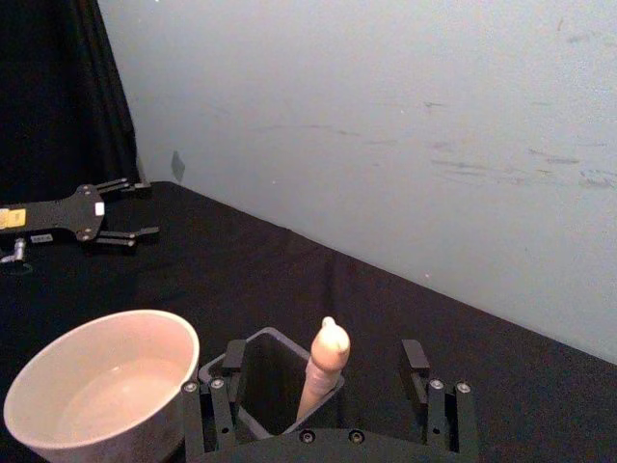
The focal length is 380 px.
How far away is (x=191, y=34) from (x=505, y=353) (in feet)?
2.174

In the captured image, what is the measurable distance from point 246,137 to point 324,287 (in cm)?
30.7

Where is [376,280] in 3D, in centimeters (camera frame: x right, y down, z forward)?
(9.0, 6.2, 49.0)

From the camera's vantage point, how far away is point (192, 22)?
2.079 ft

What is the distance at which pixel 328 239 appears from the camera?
1.918 feet

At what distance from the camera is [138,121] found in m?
0.919

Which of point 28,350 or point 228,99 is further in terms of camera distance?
point 228,99

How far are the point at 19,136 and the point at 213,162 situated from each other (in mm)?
466

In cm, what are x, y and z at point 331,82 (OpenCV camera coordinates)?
(3.1, -18.8, 47.8)

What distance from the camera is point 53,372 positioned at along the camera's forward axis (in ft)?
0.982

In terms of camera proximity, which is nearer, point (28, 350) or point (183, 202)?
point (28, 350)

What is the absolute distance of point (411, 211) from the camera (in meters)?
0.461

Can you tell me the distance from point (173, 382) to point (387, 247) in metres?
0.307

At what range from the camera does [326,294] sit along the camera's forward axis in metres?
0.467

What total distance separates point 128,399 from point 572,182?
43.0 centimetres

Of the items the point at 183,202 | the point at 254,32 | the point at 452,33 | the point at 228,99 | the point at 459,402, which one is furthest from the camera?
the point at 183,202

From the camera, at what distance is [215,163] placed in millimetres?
739

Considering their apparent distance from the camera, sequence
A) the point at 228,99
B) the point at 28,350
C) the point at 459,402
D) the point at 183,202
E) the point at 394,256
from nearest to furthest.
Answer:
the point at 459,402, the point at 28,350, the point at 394,256, the point at 228,99, the point at 183,202

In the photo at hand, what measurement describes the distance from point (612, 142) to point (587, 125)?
0.073 ft

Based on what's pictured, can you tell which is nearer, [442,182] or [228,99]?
[442,182]

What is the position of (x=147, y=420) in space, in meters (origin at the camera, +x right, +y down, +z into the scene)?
(-0.103, 0.121, 0.243)

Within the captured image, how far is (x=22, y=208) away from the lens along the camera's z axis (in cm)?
38.0

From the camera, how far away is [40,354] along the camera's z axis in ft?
0.969
